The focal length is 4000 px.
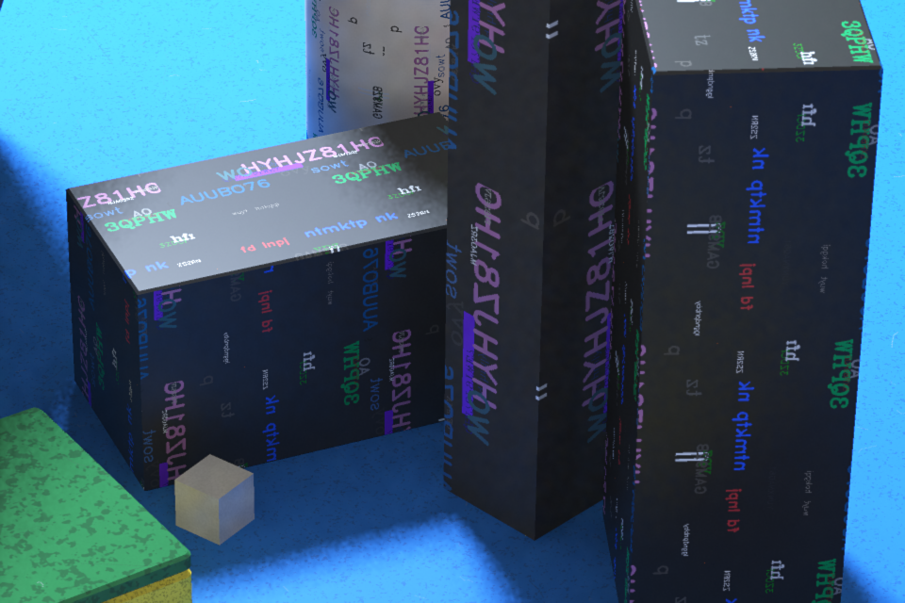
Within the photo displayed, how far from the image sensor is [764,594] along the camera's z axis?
1187 mm

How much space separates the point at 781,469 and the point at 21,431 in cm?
23.9

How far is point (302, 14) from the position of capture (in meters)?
1.529

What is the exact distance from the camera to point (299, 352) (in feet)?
4.130

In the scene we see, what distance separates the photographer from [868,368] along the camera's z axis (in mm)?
1327

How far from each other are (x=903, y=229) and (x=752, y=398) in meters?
0.269

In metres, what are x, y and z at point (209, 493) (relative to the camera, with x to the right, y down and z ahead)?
(-0.075, 0.059, 1.232)

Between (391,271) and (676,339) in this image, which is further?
(391,271)

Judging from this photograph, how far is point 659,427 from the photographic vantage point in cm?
115.2

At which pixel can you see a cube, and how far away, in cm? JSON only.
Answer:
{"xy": [214, 499], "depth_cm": 123.1}

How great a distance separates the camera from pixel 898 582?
1.227 meters

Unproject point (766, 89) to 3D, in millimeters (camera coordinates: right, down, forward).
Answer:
(86, -58, 1094)

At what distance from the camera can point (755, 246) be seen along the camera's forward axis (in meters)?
1.121

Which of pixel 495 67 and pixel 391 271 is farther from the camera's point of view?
pixel 391 271

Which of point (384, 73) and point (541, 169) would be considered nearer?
point (541, 169)

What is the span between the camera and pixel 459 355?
1.233m

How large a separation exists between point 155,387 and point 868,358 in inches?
9.76

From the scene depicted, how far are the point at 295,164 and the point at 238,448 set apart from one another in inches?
3.71
